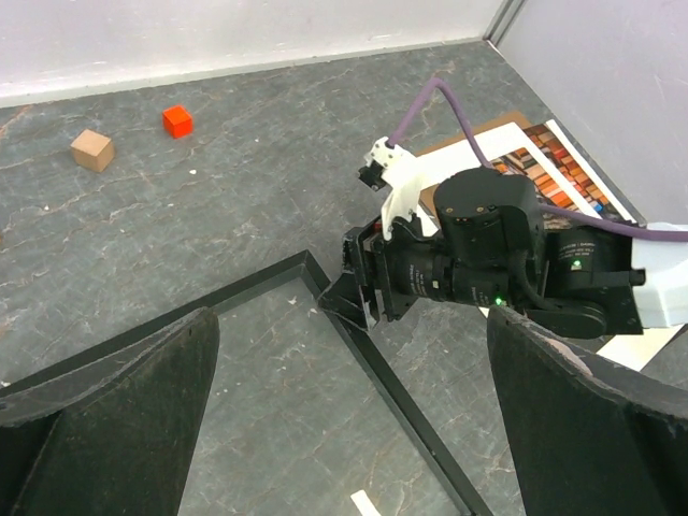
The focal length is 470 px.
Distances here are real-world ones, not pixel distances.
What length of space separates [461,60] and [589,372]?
33.29 inches

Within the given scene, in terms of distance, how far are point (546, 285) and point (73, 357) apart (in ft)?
1.360

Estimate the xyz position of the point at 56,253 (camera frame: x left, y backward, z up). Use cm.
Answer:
(29.0, -47.4, 0.5)

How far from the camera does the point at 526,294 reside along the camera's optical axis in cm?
33.6

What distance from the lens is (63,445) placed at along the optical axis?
0.236 ft

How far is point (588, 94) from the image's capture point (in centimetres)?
80.0

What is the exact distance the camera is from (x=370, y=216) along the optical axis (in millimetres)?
598

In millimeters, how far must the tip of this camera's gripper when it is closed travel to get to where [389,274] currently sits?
263

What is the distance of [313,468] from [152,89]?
503 millimetres

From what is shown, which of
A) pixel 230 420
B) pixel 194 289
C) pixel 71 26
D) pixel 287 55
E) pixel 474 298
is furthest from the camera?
pixel 287 55

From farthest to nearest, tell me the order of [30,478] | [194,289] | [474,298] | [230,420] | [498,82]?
[498,82] > [194,289] > [230,420] > [474,298] > [30,478]

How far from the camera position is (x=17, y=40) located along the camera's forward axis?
51.8cm

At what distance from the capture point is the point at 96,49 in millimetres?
568

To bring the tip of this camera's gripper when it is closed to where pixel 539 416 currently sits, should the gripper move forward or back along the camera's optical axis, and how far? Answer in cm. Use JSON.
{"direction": "back", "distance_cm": 4.4}

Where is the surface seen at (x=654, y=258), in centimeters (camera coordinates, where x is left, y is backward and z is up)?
(-20.8, -30.4, 0.0)

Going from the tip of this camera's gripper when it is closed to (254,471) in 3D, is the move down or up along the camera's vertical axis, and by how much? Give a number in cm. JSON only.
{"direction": "down", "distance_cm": 17.4}

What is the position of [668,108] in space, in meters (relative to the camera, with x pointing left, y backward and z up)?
(-0.502, -0.700, 0.232)

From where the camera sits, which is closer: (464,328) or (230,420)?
(230,420)

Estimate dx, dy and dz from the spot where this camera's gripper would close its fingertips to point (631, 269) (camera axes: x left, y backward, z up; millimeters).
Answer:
(-196, -164, 11)

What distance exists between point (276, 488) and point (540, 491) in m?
0.363

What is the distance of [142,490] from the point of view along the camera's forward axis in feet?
0.319

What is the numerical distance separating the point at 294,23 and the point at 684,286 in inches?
23.75

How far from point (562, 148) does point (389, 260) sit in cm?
52.6

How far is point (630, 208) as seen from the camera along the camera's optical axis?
2.450 ft

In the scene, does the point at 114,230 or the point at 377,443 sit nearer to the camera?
the point at 377,443

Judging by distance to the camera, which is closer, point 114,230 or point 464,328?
point 114,230

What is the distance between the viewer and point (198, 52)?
0.638 m
